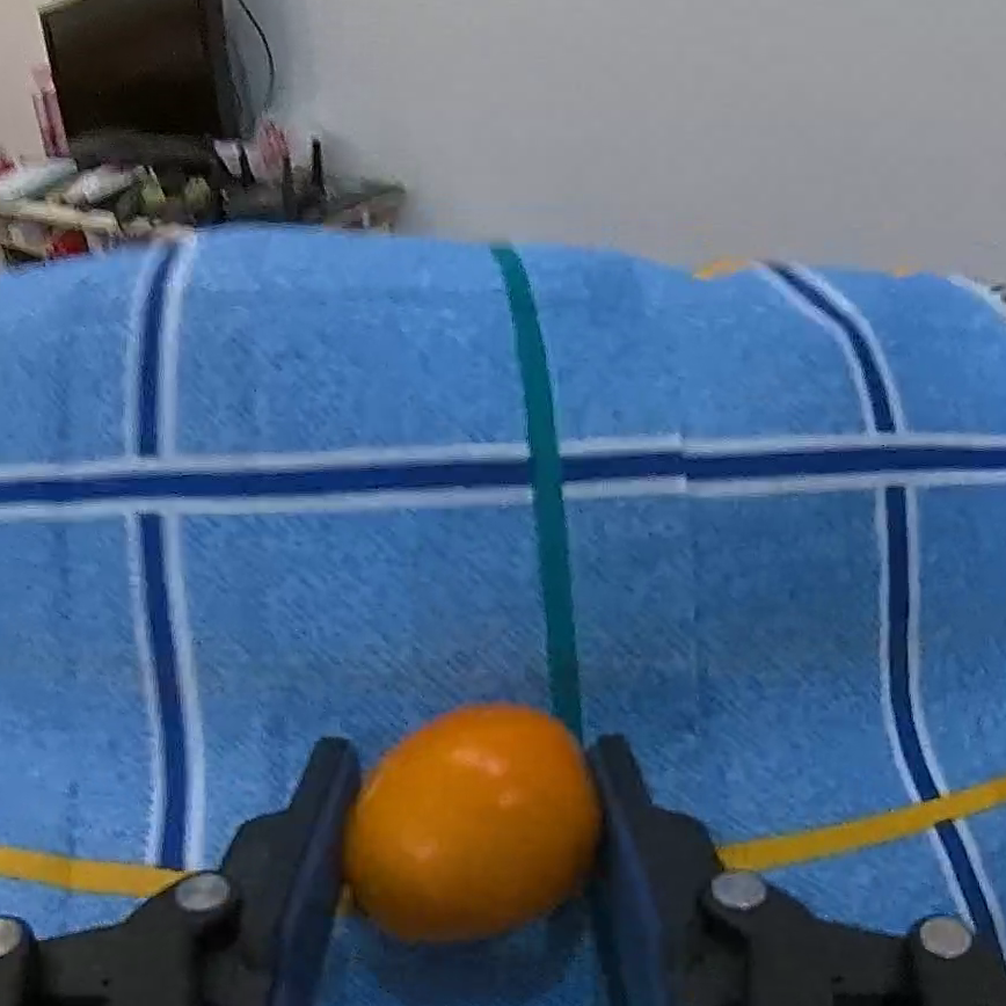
- Would the orange fruit at column 474, row 829 make it through a 5.9 centimetres-wide passage?
= Yes
- hey which is further back, the cloth at column 197, row 510 or the orange fruit at column 474, row 829
= cloth
